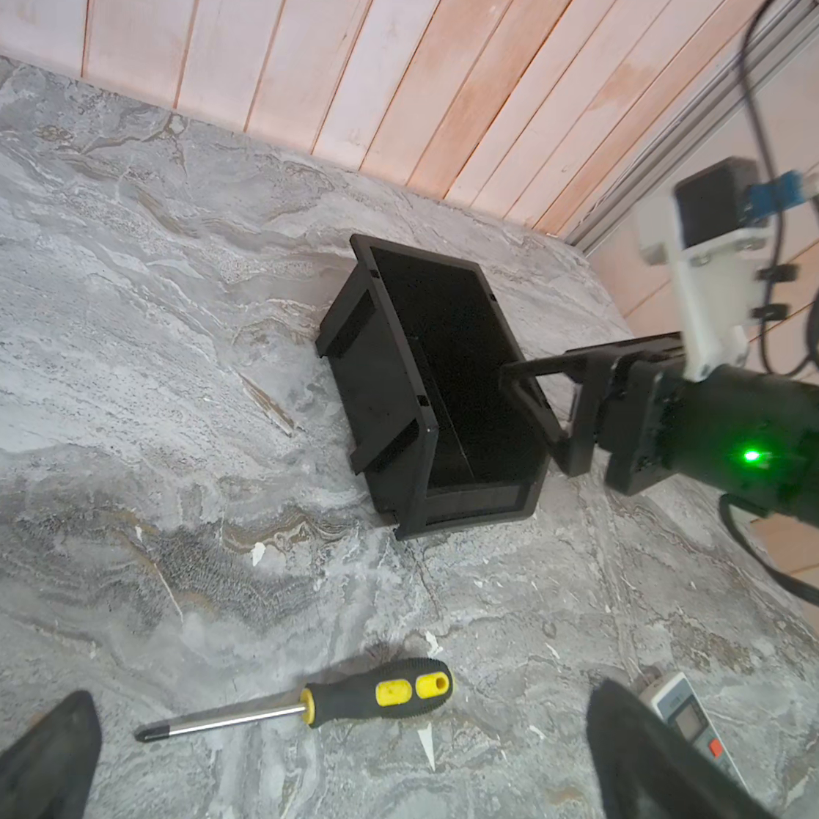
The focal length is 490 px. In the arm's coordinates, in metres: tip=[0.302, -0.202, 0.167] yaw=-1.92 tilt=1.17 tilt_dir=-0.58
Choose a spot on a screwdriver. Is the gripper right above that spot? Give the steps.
Screwdriver: at (403, 688)
Going straight down, the gripper lands at: (175, 767)
Gap right in the picture ≈ 0.100 m
Gap up in the picture ≈ 0.032 m
Picture right, in the arm's axes = (cos(yaw), sin(yaw)) = (cos(-1.92), sin(-1.92)) = (-0.342, -0.940)
Picture up, in the arm's axes = (-sin(yaw), cos(yaw)) = (0.940, -0.342)
Move = gap right × picture right + gap up × picture up = 0.100 × (-0.342, -0.940) + 0.032 × (0.940, -0.342) = (-0.004, -0.105) m
New position = tip + move = (0.302, -0.202) + (-0.004, -0.105) = (0.298, -0.307) m
Length of the move = √((-0.004)² + (-0.105)²) = 0.105 m
Lined up (within 0.02 m)? 0.105 ≥ 0.02, so no
